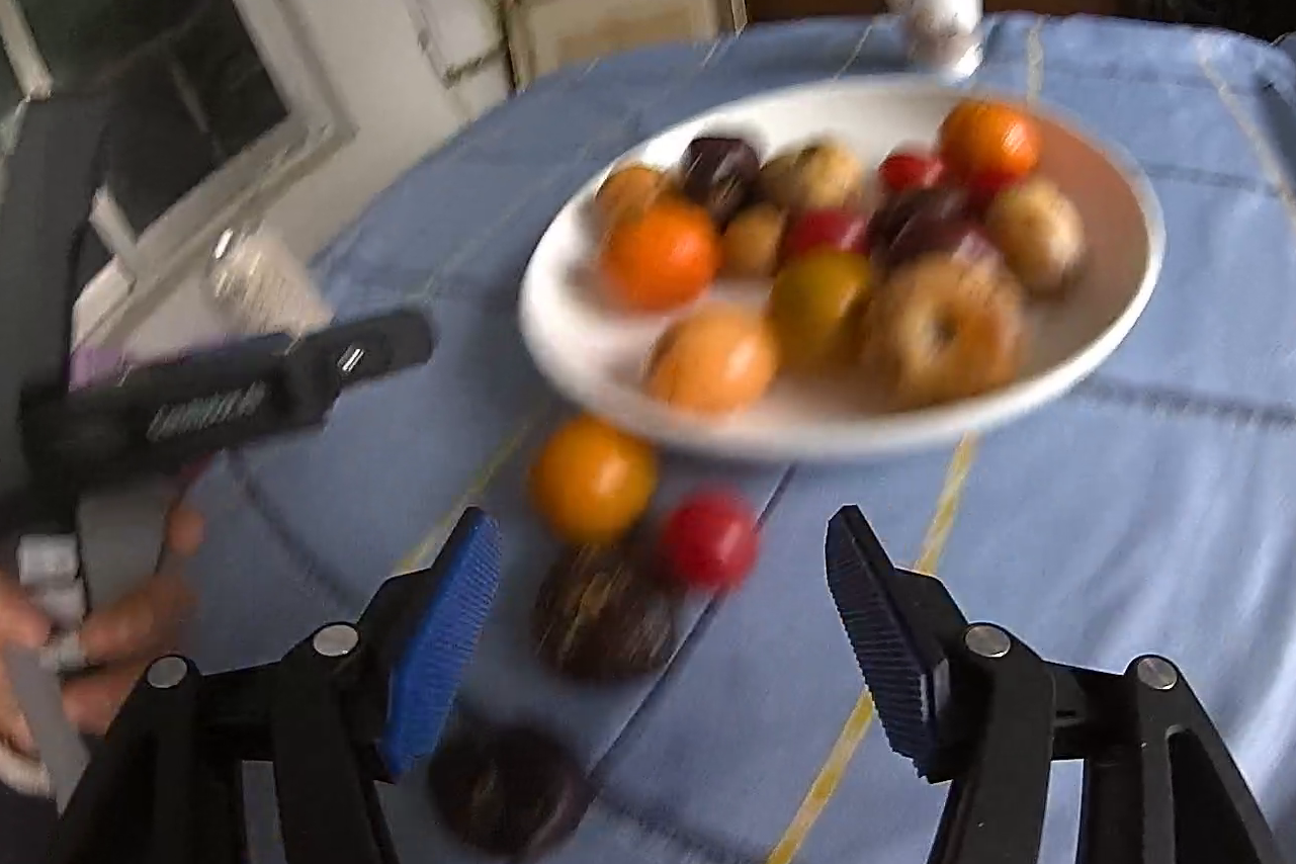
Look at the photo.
A gripper closing on the small red fruit at (708, 537) needs an opening of about 26 mm.
The 3D distance between the orange fruit at (594, 480) and the small red fruit at (708, 537) comes to 37 mm.
From the lens, the small red fruit at (708, 537) is about 155 mm away.
